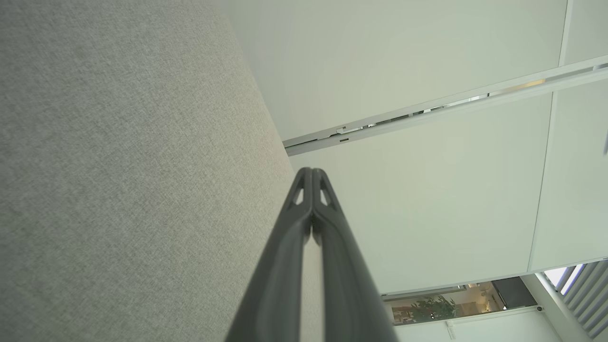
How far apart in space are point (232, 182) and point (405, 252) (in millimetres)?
1000

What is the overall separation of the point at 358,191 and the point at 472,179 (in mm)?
407

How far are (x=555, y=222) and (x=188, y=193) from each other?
4.329 feet

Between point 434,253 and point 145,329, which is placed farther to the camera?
point 434,253

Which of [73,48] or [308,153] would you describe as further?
[308,153]

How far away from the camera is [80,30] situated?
0.492 feet

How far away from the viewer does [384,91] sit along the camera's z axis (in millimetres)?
723

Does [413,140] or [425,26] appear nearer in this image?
[425,26]

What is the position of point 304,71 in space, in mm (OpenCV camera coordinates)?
(2, -285, 716)

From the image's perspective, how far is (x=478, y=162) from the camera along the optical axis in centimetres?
79.6

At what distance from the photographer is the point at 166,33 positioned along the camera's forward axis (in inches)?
8.94

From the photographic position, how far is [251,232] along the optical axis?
0.293 m

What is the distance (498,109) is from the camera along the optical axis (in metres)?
0.708

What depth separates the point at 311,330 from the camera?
401 millimetres

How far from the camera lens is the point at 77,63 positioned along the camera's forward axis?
145mm

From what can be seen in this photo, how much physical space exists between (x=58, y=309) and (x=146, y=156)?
0.352 ft

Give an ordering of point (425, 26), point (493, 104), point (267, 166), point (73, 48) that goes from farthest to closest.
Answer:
point (493, 104)
point (425, 26)
point (267, 166)
point (73, 48)

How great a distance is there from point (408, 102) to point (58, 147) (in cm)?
78.8

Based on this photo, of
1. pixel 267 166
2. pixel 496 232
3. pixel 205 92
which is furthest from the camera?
pixel 496 232

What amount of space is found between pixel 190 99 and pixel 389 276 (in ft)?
3.899

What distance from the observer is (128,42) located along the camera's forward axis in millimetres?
183

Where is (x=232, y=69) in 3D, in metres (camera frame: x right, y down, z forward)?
(-0.107, -0.142, 0.347)

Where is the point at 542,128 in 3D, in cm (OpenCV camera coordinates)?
(76.9, -11.2, 71.6)
